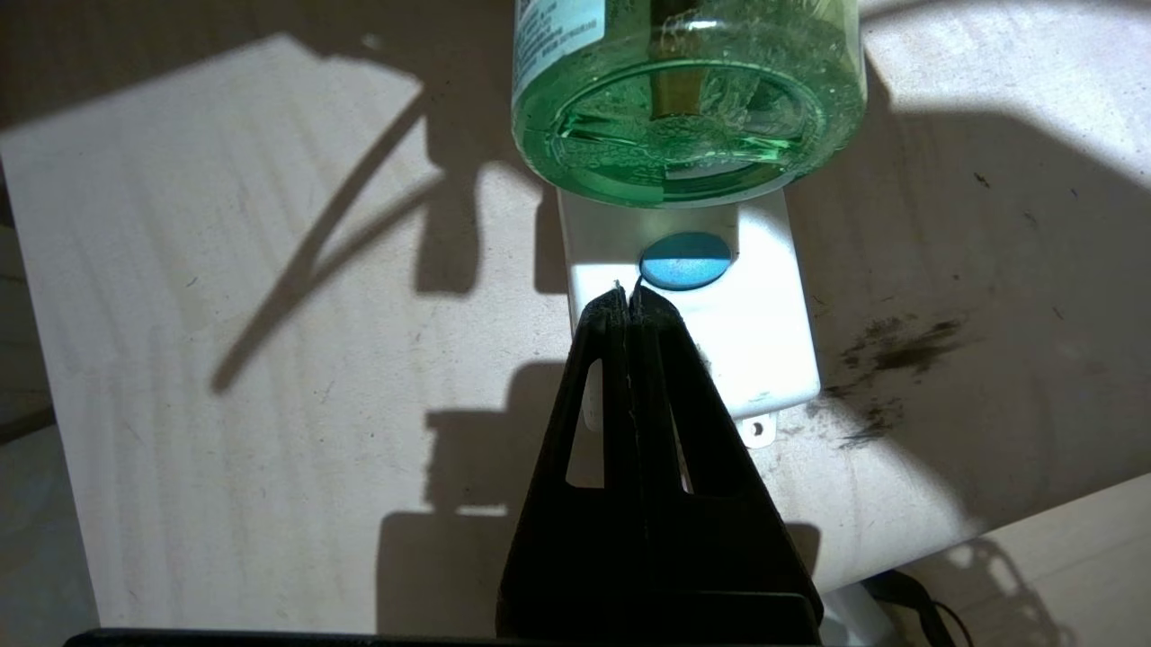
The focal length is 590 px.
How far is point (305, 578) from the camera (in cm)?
16.4
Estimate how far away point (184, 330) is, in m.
0.171
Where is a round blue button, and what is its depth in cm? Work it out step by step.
Pixel: (685, 259)
Endpoints: (640, 270), (730, 252)
Span in pixels = sqrt((730 - 640)**2 + (270 - 252)**2) = 92 px
True span ~ 2.1 cm
Depth = focal length * true span / span in pixels = 590 * 2.1 / 92 = 13.5 cm
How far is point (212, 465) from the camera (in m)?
0.167
